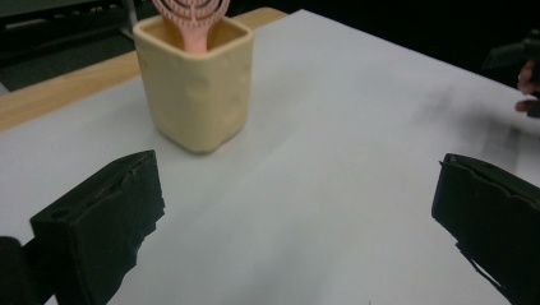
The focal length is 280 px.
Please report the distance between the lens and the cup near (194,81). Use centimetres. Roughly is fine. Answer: 22 cm or so.
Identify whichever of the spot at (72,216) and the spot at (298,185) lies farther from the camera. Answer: The spot at (298,185).
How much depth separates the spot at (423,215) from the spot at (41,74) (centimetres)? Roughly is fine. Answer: 109 cm more distance.
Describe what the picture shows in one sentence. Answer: A pink hairbrush stands in a cream-colored container on a white tabletop, with the dark jaws of a gripper at the left and right edges and part of a hand holding a dark object at the far right.
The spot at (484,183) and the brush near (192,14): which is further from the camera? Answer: That would be the brush near (192,14).
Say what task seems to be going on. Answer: Possibly putting a hairbrush in a container or taking it out.
